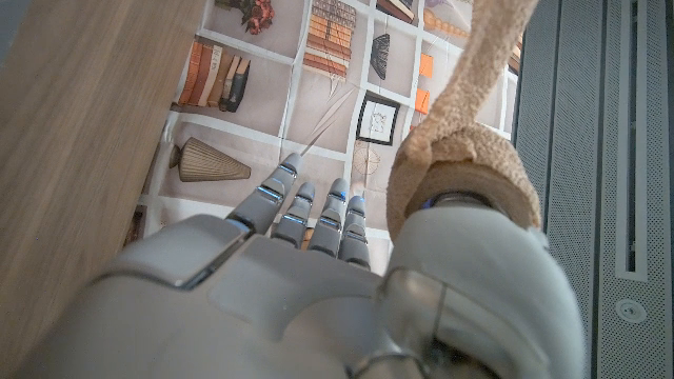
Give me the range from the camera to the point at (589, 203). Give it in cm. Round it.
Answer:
I'd estimate 104 cm.
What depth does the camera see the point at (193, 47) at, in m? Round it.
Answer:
It's 0.46 m away.
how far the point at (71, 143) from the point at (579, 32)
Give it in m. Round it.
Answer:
Roughly 1.98 m.
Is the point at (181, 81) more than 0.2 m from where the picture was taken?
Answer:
Yes
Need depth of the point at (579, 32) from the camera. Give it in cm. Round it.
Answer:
123 cm, roughly.
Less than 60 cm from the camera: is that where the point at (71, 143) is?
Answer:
Yes
